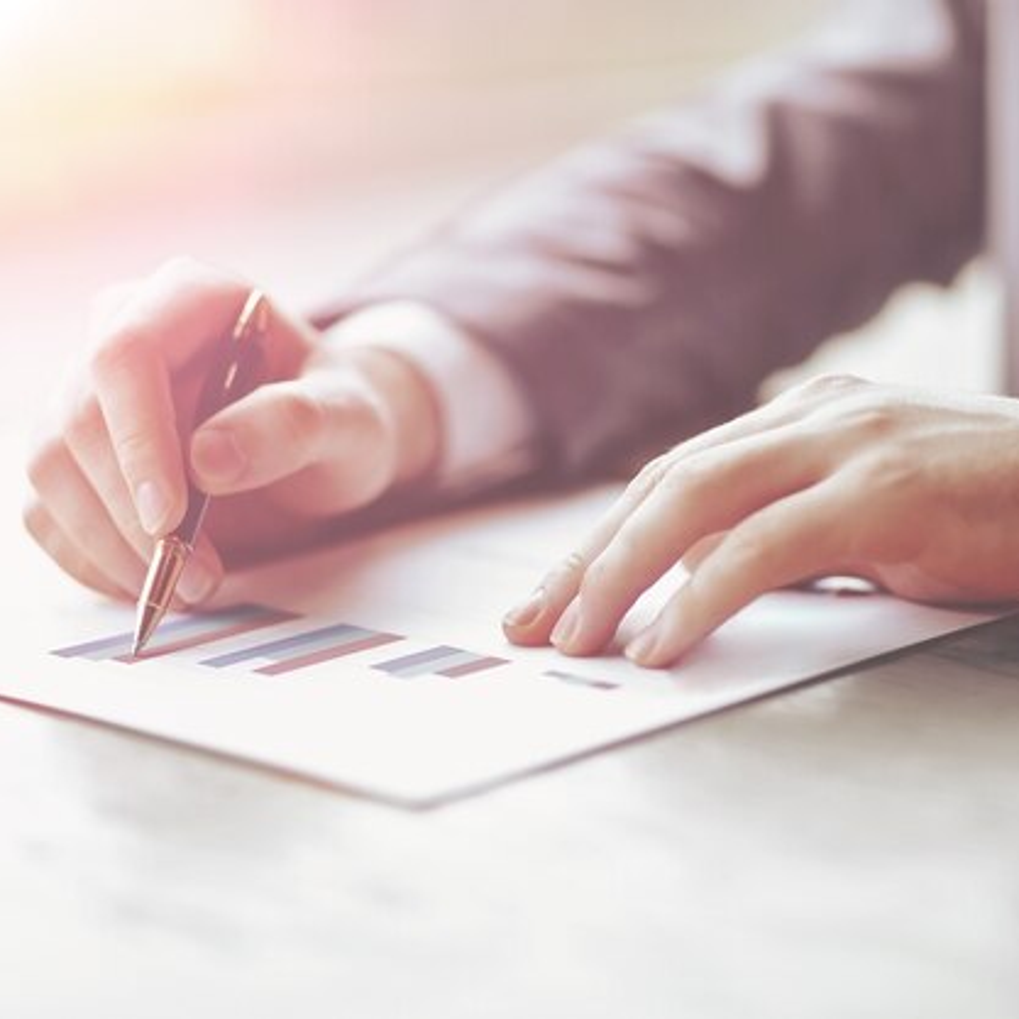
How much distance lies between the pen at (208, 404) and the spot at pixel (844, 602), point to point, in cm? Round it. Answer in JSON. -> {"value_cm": 22}
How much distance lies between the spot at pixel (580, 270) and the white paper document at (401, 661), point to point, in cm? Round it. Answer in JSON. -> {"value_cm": 37}
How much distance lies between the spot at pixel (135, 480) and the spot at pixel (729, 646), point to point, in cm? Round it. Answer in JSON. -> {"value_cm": 19}
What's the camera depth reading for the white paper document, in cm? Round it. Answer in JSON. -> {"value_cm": 89}
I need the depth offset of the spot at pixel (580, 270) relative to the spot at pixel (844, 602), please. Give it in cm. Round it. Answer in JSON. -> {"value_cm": 30}
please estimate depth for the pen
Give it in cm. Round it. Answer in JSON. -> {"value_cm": 100}
